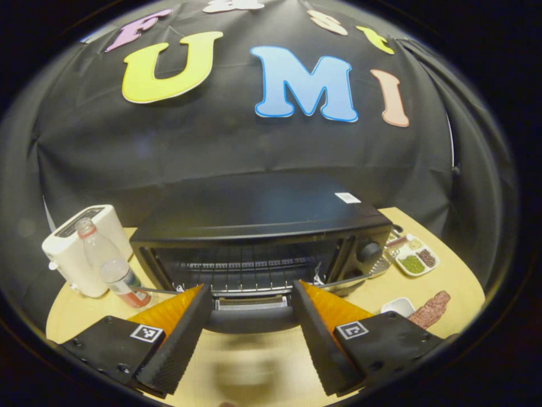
i need the depth for point [307, 312]
Give it in millimetres. Format: JSON

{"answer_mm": 94}

Distance from camera to the white sticker @ [348, 197] minus distance to the electric oven @ [258, 220]: what is it? Give it in millimetres. Format: JSON

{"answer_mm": 71}

Say the depth of point [335, 160]. Give it in millimetres. Format: JSON

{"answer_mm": 543}

What depth would a depth sensor at the camera report for point [144, 263]? Give it in millimetres. Format: JSON

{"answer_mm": 181}

Next, the distance between the white sticker @ [348, 197] and the electric oven @ [258, 220]. Give it in millimetres. Format: JSON

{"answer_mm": 162}

Can you tell how far point [344, 130] is from the camera? Give it in millimetres. Format: JSON

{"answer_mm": 508}

Please report the distance between the lens and point [199, 221]. Give it in millimetres. Format: JSON

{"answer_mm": 203}

